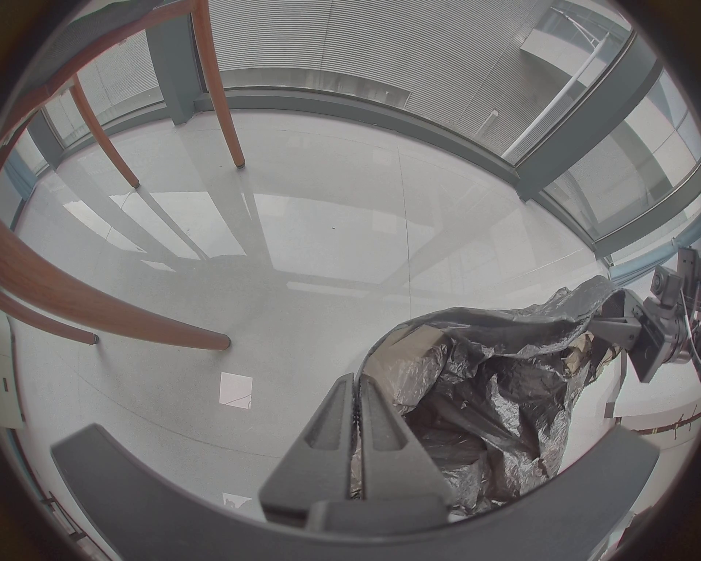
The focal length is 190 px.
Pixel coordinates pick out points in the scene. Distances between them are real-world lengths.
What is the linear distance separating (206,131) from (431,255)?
2.632 feet

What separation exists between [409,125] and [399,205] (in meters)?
0.402

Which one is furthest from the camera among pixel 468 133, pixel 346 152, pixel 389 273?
pixel 468 133

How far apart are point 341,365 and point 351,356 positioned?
2.3cm

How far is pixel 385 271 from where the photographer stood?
39.0cm

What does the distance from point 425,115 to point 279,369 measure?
0.953m

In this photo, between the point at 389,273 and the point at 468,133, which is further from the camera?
the point at 468,133

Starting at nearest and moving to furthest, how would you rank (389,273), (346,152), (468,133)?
(389,273) < (346,152) < (468,133)

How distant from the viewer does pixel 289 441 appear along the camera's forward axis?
0.843ft

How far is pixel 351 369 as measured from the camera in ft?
1.045

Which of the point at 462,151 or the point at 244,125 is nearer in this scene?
the point at 244,125

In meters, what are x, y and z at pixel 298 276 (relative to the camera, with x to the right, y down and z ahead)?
(-0.099, -0.007, 0.350)

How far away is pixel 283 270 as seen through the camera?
348mm

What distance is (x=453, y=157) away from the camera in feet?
2.027

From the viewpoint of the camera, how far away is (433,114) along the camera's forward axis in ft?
1.845

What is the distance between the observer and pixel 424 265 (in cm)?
41.7

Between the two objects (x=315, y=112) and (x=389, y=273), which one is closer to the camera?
(x=389, y=273)

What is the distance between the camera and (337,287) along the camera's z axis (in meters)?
0.359

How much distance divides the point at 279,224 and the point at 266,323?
0.202 m

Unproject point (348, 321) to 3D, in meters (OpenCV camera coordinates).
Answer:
(-0.003, 0.076, 0.344)

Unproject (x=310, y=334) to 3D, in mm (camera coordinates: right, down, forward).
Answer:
(-70, 95, 324)

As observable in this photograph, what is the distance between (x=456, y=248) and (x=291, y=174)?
46.4 centimetres

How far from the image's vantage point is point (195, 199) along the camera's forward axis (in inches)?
13.83
